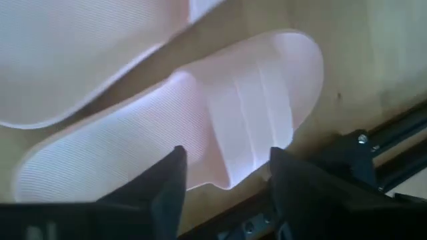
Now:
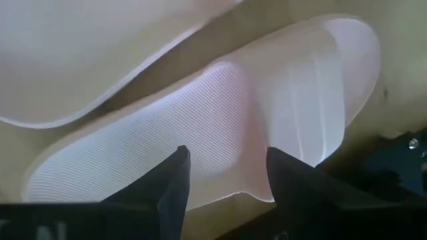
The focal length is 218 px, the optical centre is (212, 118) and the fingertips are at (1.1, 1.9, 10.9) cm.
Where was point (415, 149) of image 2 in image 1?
[365, 144]
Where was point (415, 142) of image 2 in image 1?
[364, 137]
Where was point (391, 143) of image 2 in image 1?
[343, 138]
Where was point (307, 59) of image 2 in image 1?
[251, 70]
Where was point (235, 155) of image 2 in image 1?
[200, 151]
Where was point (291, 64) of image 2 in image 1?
[238, 75]
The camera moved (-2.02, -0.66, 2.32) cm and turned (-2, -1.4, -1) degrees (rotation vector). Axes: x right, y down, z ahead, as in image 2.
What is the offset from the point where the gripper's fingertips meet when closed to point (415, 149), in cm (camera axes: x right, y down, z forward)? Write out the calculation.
Match in image 1: (365, 144)
Lens distortion: small
Without the rotation = (365, 144) rotated by (2, 1.4, 1) degrees = (372, 139)
Shift in x = 372 − 415 = -43 px
Pixels from centre = 372 − 212 = 160 px
Depth = (focal length × move right − pixels from centre × move ahead) ÷ shift = (218 × (-2.02) − 160 × 2.32) ÷ (-43) = (-440.36 − 371.2) ÷ (-43) = -811.56 ÷ (-43) = 18.9 cm
Right of the camera ≈ 17.8 cm
Down from the camera ≈ 2.7 cm
Offset = (right, down, depth) − fingertips = (17.8, 2.7, 18.9) − (1.1, 1.9, 10.9) = (16.7, 0.8, 8.0) cm
Would closing now pinch that exact spot? no
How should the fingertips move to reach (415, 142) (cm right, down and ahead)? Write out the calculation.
Match in image 1: (364, 137)
Lens distortion: small
Without the rotation = (364, 137) rotated by (2, 1.4, 1) degrees = (371, 132)
Shift in x = 371 − 415 = -44 px
Pixels from centre = 371 − 212 = 159 px
Depth = (focal length × move right − pixels from centre × move ahead) ÷ shift = (218 × (-2.02) − 159 × 2.32) ÷ (-44) = (-440.36 − 368.88) ÷ (-44) = -809.24 ÷ (-44) = 18.4 cm
Right of the camera ≈ 17.4 cm
Down from the camera ≈ 2.0 cm
Offset = (right, down, depth) − fingertips = (17.4, 2.0, 18.4) − (1.1, 1.9, 10.9) = (16.3, 0.1, 7.5) cm
Would closing now pinch that exact spot? no
